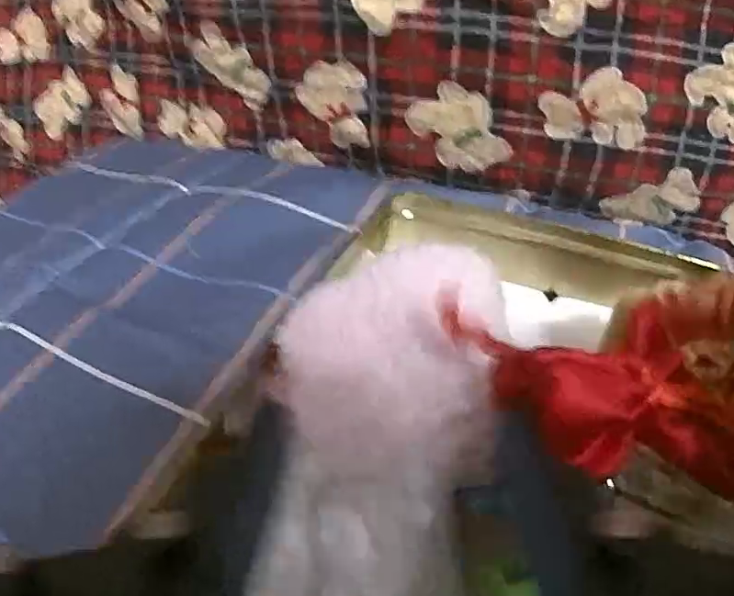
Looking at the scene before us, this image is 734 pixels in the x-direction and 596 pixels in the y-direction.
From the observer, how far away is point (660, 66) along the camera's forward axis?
0.311m

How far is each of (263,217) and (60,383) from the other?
18.0 centimetres

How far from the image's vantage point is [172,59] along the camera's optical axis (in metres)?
0.441

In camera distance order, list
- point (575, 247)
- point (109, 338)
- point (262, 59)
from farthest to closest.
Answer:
point (262, 59) → point (575, 247) → point (109, 338)

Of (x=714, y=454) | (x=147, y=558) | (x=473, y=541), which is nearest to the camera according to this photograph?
(x=147, y=558)

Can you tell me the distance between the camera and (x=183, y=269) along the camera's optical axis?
0.315 meters

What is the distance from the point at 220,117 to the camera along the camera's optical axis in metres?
0.470

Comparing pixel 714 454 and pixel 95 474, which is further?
pixel 95 474

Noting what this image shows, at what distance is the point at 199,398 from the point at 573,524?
191 millimetres

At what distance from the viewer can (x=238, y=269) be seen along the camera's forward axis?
31.7cm

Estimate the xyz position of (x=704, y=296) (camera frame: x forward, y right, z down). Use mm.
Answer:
(140, 96, 0)

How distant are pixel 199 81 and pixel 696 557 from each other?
19.12 inches

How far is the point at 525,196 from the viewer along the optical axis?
1.347ft

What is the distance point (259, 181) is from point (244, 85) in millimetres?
89

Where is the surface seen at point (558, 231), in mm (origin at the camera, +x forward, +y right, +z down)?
(290, 103, -35)

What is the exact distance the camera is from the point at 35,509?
0.588 feet

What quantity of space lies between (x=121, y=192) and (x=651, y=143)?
1.289ft

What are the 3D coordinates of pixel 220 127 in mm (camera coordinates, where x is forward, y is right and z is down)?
(478, -133, -153)

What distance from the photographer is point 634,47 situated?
0.310m

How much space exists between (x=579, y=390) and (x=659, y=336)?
3.6 centimetres

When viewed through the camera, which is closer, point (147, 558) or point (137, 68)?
point (147, 558)

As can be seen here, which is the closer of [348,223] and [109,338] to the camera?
[109,338]

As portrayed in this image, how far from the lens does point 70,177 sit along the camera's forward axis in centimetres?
41.7
